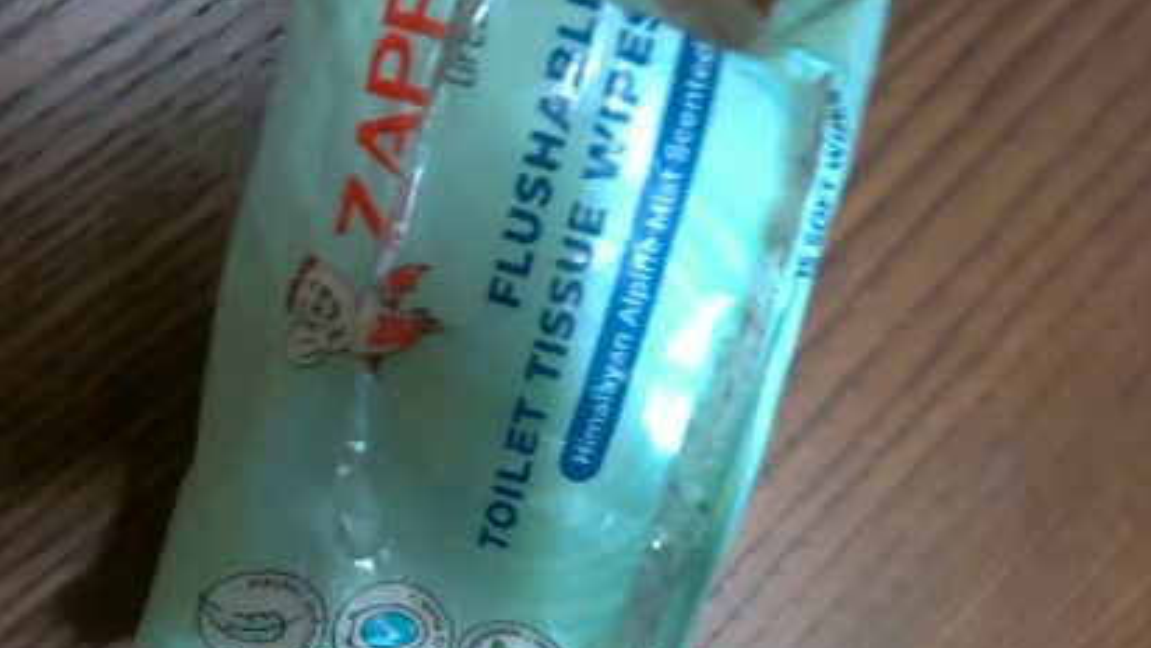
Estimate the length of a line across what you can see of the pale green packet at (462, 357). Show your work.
Physical size: about 6.3 cm
Opposite edges: (220, 307), (772, 421)
Size in pixels = sqrt((772 - 220)^2 + (421 - 307)^2) = 564 px
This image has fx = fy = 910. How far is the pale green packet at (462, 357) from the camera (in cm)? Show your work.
Distance from the camera = focal length * physical size / size in pixels = 910 * 6.3 / 564 = 10.2 cm
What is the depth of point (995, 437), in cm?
18.2
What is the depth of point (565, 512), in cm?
10.3
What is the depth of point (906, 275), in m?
0.161
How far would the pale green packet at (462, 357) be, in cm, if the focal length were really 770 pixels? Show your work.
Distance from the camera = focal length * physical size / size in pixels = 770 * 6.3 / 564 = 8.6 cm
